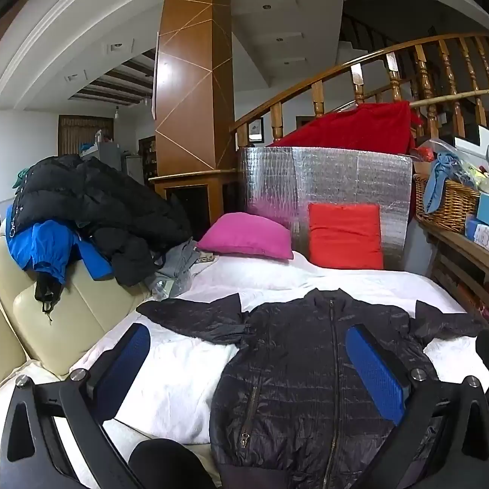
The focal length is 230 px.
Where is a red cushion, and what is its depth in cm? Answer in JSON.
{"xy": [344, 233], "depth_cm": 109.7}
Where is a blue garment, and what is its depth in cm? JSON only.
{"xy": [52, 235], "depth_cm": 47.9}
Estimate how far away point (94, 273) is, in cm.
62.8
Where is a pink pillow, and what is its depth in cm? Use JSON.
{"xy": [242, 233], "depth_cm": 93.3}
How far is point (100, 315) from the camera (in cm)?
61.1
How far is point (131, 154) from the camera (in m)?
4.15
